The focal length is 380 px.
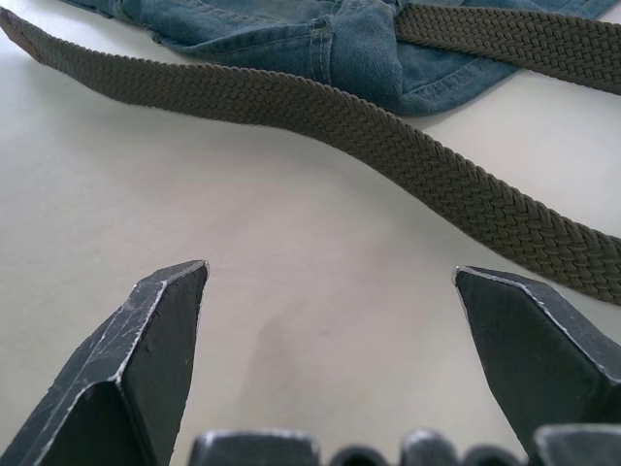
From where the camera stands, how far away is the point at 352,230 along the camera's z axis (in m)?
0.158

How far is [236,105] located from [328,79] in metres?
0.049

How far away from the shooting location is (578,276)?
0.135 m

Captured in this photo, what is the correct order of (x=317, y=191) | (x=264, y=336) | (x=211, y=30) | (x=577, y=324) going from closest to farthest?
1. (x=577, y=324)
2. (x=264, y=336)
3. (x=317, y=191)
4. (x=211, y=30)

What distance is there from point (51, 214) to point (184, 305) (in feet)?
0.404

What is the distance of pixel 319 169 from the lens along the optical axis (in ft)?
0.590

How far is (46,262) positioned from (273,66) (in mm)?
143

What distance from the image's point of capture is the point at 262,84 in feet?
0.599

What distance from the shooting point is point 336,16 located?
199mm

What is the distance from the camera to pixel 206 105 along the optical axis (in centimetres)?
19.8

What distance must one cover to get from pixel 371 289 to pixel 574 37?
0.183m

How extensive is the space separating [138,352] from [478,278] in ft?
0.248

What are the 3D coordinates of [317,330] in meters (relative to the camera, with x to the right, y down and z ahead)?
(0.002, 0.034, 0.130)

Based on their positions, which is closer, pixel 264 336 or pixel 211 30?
pixel 264 336

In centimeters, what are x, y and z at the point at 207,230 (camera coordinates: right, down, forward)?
(-4.4, -0.1, 15.9)

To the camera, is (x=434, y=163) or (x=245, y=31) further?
(x=245, y=31)

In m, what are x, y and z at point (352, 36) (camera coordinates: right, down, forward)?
(0.020, -0.098, 0.189)

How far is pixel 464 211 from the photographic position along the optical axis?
155 millimetres

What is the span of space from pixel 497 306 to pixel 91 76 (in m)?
0.235

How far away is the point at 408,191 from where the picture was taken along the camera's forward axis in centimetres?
16.7

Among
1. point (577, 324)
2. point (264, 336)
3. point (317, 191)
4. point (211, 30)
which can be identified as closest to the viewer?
point (577, 324)

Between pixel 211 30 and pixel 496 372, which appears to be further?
pixel 211 30

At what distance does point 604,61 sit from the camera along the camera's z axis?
0.195m
